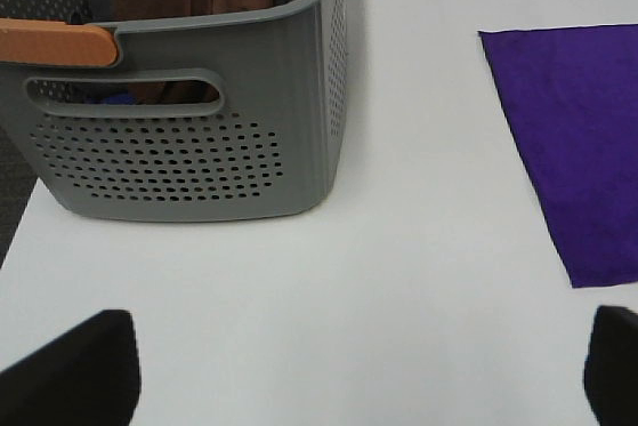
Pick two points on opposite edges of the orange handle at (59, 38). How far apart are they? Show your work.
True size ≈ 2.4 cm
Endpoints: (58, 65), (60, 22)
Apparent size = √((60 − 58)² + (65 − 22)²) = 43 px
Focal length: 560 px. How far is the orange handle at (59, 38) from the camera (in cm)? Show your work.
Depth = focal length × true size / apparent size = 560 × 2.4 / 43 = 31.3 cm
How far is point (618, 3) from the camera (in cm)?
66.2
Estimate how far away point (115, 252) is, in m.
0.441
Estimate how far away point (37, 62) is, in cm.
31.9
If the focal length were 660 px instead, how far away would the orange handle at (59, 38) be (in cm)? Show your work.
Depth = focal length × true size / apparent size = 660 × 2.4 / 43 = 36.8 cm
